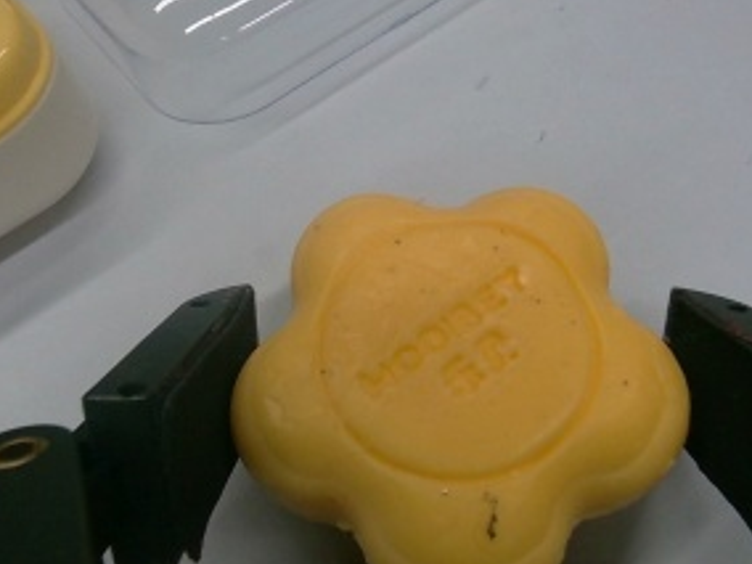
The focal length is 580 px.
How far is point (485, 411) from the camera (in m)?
0.064
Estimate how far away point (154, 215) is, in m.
0.131
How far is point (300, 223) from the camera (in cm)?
12.8
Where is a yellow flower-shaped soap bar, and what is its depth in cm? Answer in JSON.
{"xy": [462, 401], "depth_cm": 6.8}
